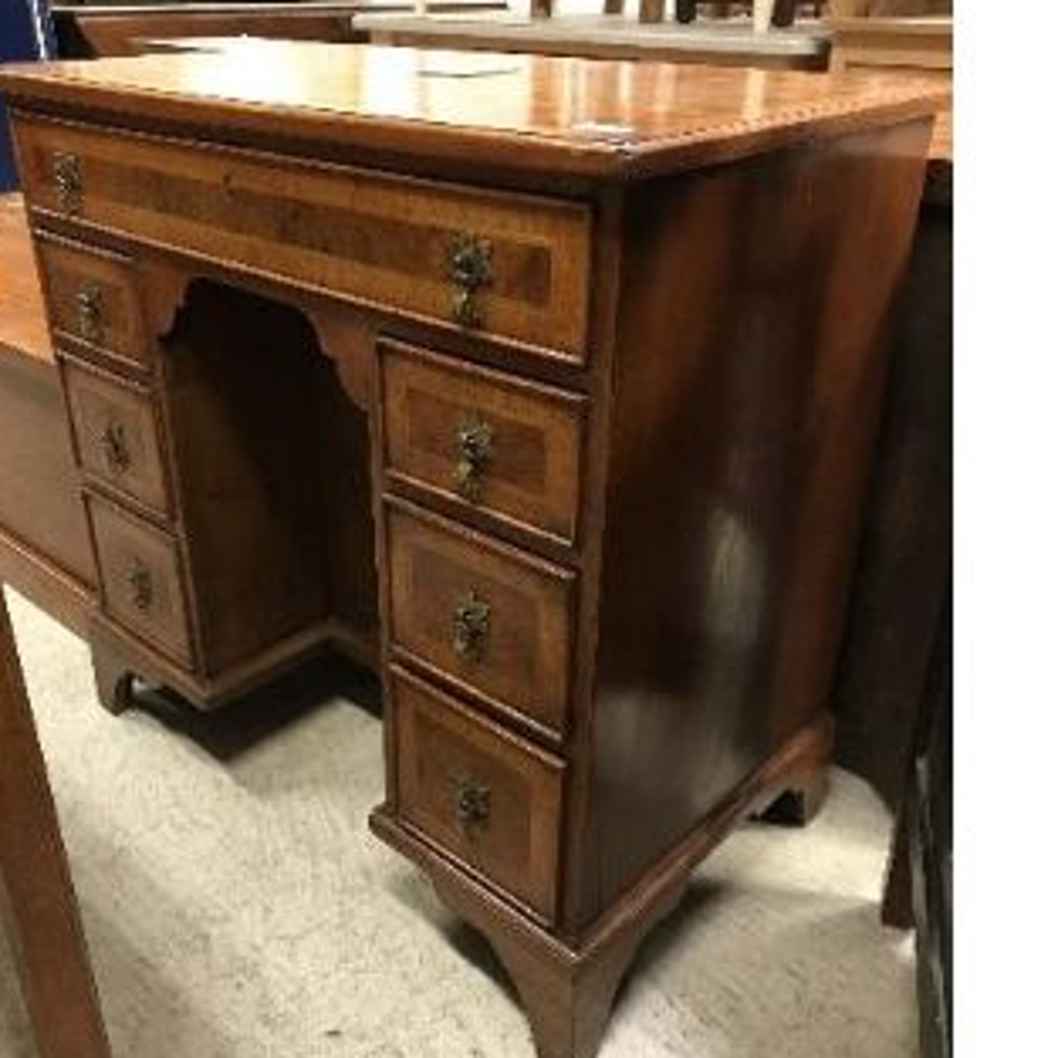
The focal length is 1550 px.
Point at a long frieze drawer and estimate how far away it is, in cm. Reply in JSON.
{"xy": [332, 231], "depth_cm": 148.0}
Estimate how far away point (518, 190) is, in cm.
130.0
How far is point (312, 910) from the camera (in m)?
1.92
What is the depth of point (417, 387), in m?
1.47
